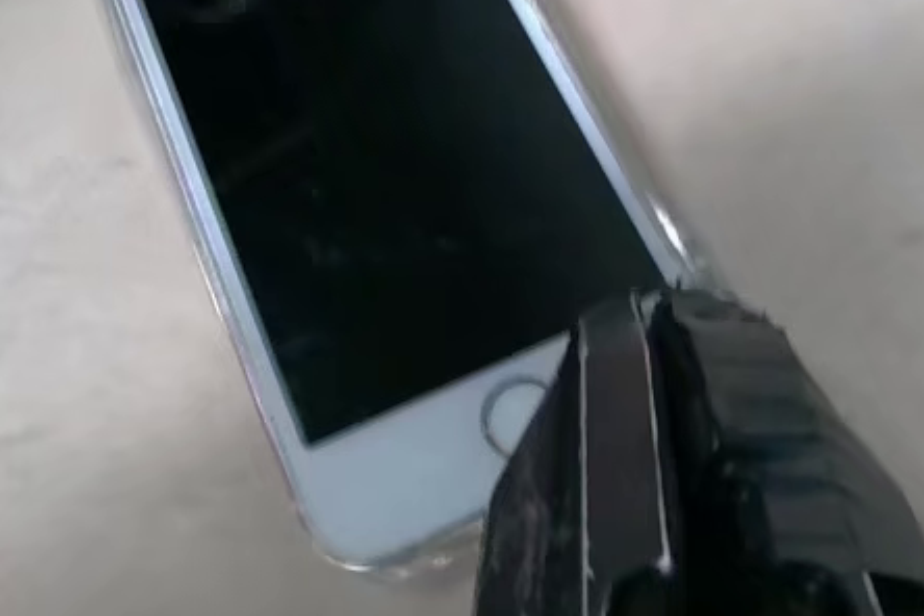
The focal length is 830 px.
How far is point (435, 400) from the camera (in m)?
0.10
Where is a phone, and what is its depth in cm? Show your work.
Pixel: (502, 225)
Opposite edges: (196, 238), (580, 68)
Apparent size = √((580 - 196)² + (238 - 68)²) = 420 px
Physical size ≈ 5.7 cm
Distance = focal length × physical size / apparent size = 830 × 5.7 / 420 = 11.3 cm
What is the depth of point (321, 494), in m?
0.10
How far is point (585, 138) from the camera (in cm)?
11.2
